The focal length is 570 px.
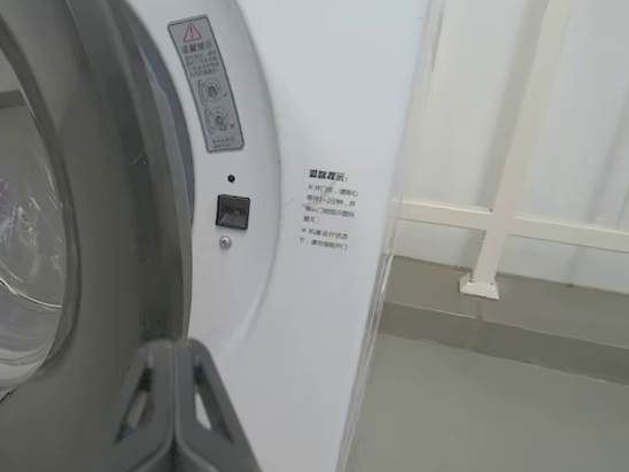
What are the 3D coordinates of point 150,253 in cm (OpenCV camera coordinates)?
(-6.9, 0.6, 23.5)

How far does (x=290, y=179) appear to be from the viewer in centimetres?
35.8

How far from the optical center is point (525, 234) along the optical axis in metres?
1.323

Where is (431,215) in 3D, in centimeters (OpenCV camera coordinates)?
(23.3, -4.0, 133.8)

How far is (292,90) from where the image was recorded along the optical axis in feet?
1.125

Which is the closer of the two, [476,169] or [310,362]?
[310,362]

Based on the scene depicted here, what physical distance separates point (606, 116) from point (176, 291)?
1270mm

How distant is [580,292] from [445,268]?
27.7 cm

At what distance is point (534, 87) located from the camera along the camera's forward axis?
121.5 cm

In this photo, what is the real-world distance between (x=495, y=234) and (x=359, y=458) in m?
0.624

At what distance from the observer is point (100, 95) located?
0.223 metres

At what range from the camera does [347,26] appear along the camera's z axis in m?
0.329

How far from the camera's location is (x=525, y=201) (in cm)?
138.9

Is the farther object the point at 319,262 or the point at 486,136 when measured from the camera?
the point at 486,136

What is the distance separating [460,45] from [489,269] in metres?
0.459

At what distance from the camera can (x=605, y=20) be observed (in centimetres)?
127.8

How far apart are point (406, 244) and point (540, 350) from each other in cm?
37.7

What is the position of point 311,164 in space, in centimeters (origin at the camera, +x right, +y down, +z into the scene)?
(-0.4, -4.2, 35.3)

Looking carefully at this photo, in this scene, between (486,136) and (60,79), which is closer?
(60,79)

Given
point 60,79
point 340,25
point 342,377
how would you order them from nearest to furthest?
point 60,79, point 340,25, point 342,377

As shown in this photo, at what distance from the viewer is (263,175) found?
37.7cm

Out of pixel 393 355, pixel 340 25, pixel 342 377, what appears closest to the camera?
pixel 340 25

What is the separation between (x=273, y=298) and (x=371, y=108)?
130 millimetres
